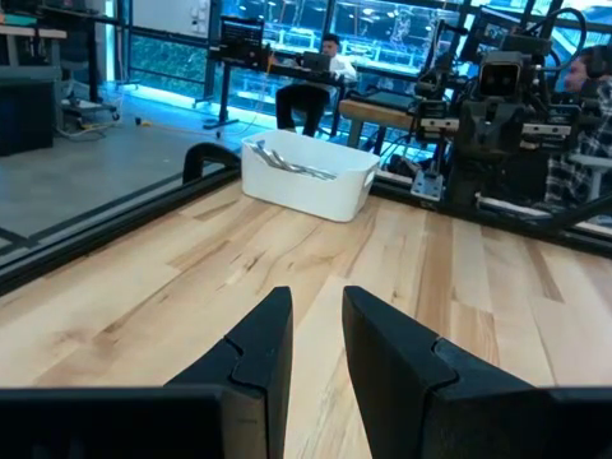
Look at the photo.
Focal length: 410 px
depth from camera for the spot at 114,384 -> 27.2 cm.
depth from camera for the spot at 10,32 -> 280.9 cm.
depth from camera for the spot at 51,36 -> 306.1 cm.
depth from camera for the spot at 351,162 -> 68.3 cm.
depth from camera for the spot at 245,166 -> 62.0 cm.
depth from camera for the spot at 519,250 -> 63.9 cm.
